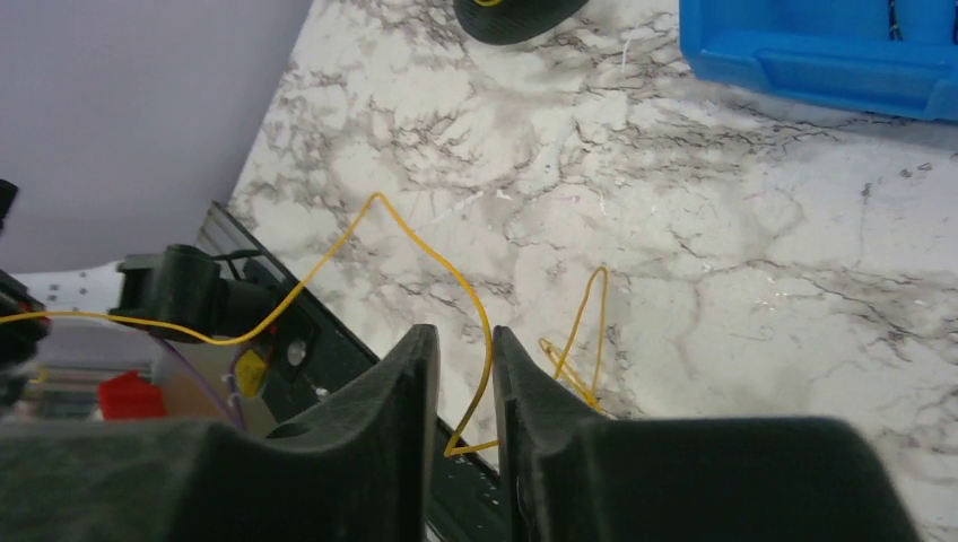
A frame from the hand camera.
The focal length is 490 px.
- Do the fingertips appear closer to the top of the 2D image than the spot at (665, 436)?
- Yes.
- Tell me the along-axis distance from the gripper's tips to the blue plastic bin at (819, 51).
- Along the gripper's pointing direction, the blue plastic bin at (819, 51) lies ahead of the fingertips by 132 millimetres.
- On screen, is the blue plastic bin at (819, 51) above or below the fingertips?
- The blue plastic bin at (819, 51) appears above the fingertips in the image.
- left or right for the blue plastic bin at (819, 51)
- Compared with the jaws, the blue plastic bin at (819, 51) is off to the right.
